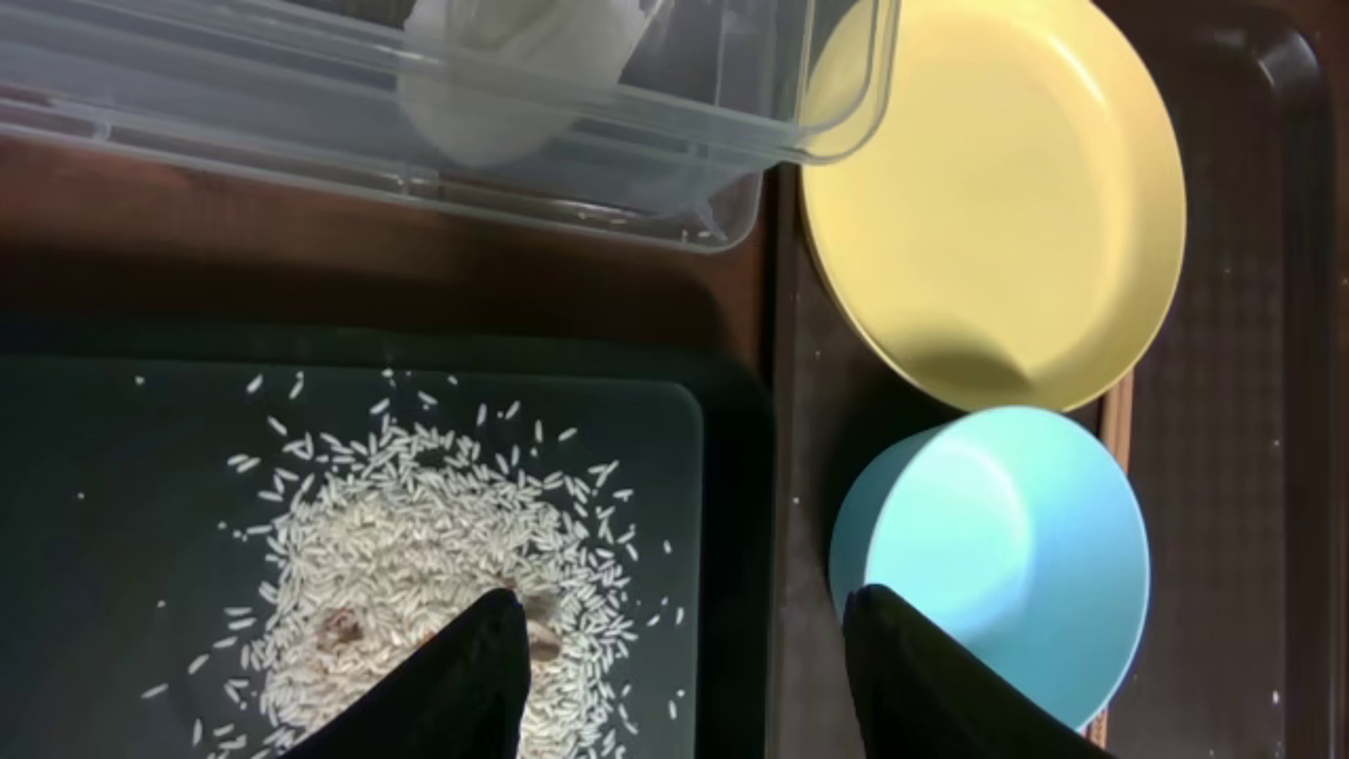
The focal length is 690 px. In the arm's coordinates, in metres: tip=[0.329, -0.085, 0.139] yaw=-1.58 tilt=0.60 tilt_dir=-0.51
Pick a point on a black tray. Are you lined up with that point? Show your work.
Black tray: at (119, 441)
Where the gripper would land if lowered straight down: (543, 504)
Gap right in the image ≈ -0.122 m
Gap up in the image ≈ 0.020 m
Image right, in the arm's axes = (cos(yaw), sin(yaw)) = (cos(-1.58), sin(-1.58)) = (-0.009, -1.000)
Image up, in the arm's axes = (-sin(yaw), cos(yaw)) = (1.000, -0.009)
Move = gap right * image right + gap up * image up = -0.122 * (-0.009, -1.000) + 0.020 * (1.000, -0.009) = (0.021, 0.122) m
Target = tip + move = (0.329, -0.085) + (0.021, 0.122) = (0.350, 0.037) m
Distance to move = sqrt(0.021^2 + 0.122^2) = 0.124 m
Lined up (within 0.02 m)? 0.124 >= 0.02, so no
